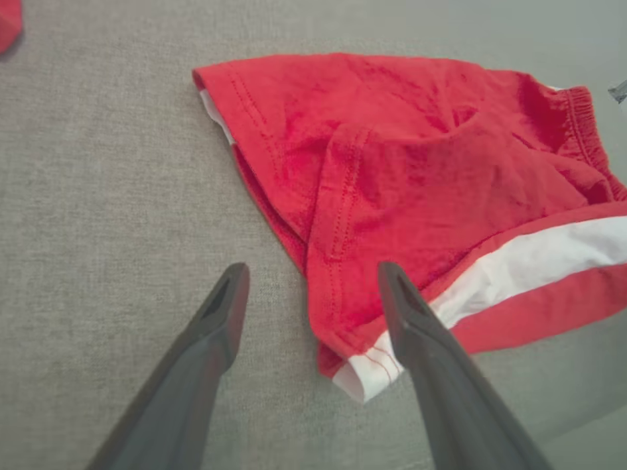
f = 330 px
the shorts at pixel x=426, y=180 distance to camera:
16.4 centimeters
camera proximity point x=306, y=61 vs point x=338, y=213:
point x=338, y=213
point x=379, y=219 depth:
16.2 centimeters
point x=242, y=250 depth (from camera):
15.2 centimeters
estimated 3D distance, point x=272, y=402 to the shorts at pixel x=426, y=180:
12.5 centimeters
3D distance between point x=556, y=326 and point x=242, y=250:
19.7 centimeters
